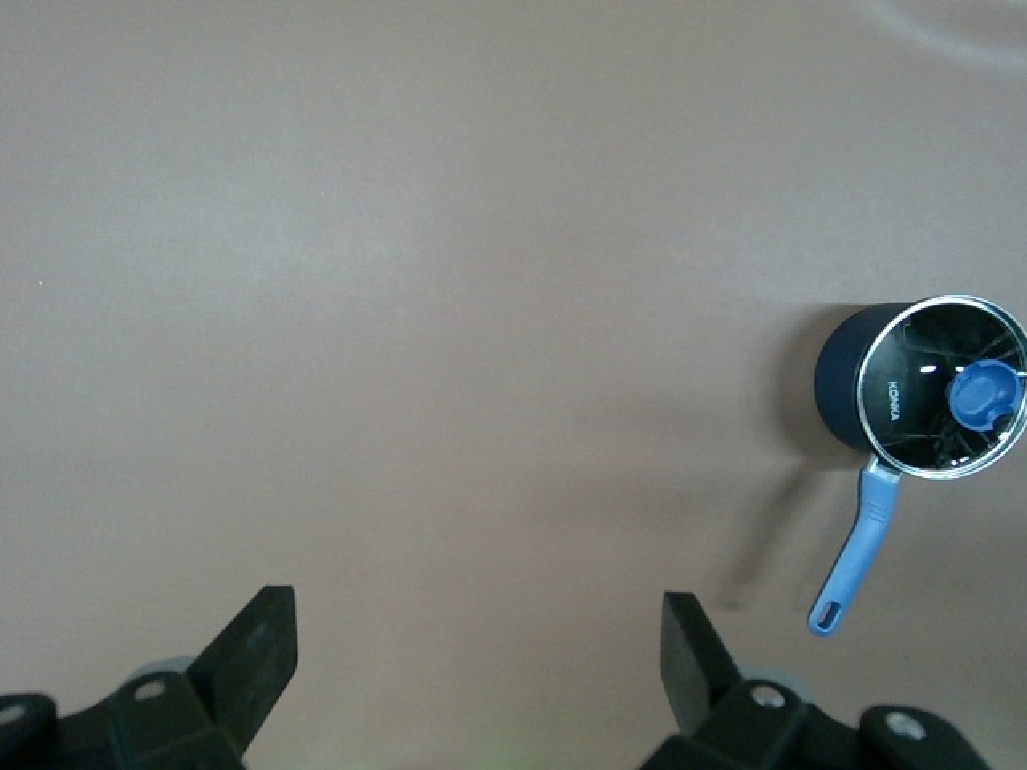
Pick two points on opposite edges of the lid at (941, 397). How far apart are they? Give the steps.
Real span ≈ 16.9 cm
Endpoints: (941, 297), (941, 477)
Span in pixels = 477 − 297 = 180 px
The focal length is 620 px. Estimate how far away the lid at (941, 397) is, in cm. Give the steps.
Distance from the camera = focal length × real span ÷ span in pixels = 620 × 16.9 ÷ 180 = 58.2 cm
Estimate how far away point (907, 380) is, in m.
0.583
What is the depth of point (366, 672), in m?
0.664
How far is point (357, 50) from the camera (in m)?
0.588
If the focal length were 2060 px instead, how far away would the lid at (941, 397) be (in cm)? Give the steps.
Distance from the camera = focal length × real span ÷ span in pixels = 2060 × 16.9 ÷ 180 = 193.4 cm
